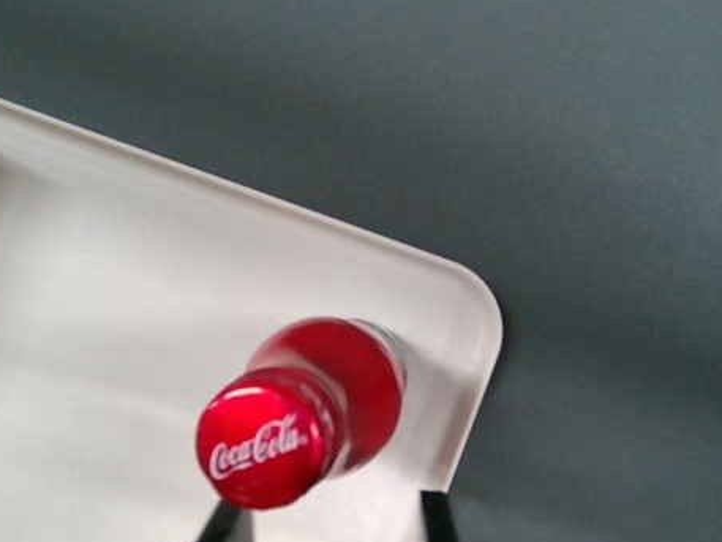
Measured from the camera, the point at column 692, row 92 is 30.7cm away.
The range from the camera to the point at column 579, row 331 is 29.9cm.
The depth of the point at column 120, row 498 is 30.2cm.
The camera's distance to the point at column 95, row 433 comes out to 30.6cm.
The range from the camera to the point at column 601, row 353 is 29.7cm.
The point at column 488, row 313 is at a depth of 29.6cm.
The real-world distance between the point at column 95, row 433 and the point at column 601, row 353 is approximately 25.8cm.
